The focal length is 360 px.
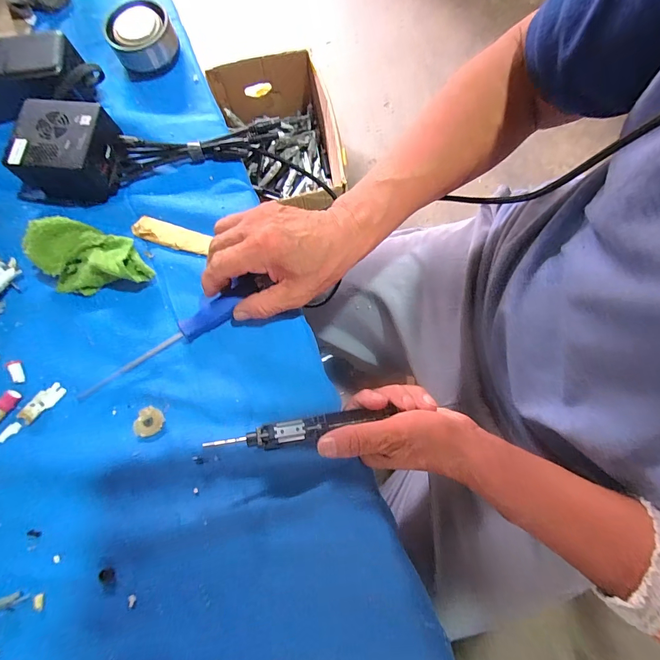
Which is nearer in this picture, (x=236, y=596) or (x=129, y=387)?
(x=236, y=596)

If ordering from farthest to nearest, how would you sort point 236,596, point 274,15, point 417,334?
point 274,15 → point 417,334 → point 236,596

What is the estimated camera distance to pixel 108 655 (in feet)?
0.887

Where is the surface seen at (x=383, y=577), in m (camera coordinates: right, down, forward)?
(0.040, 0.188, 0.277)

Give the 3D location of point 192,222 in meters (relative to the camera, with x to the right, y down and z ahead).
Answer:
(-0.134, -0.105, 0.355)

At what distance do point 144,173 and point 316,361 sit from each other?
0.848 ft

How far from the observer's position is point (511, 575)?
1.201 feet

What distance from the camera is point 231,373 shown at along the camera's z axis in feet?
1.044

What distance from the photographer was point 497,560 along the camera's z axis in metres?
0.368

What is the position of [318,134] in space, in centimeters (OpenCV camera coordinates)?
(-3.3, -55.6, 103.4)

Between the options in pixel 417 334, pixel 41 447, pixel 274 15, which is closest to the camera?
pixel 41 447

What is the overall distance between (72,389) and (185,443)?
11.5cm

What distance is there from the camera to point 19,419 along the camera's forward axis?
1.028 ft

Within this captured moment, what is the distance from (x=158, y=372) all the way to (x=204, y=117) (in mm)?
268

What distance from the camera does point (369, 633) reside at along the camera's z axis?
10.45 inches

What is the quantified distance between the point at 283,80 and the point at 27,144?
876mm

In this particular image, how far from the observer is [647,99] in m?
0.218

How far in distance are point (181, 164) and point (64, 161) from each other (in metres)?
0.097

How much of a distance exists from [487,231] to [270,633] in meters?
0.432

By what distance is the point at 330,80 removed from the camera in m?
1.147

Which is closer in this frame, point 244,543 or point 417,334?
point 244,543

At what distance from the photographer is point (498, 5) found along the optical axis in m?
1.207

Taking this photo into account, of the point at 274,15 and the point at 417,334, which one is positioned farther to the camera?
the point at 274,15
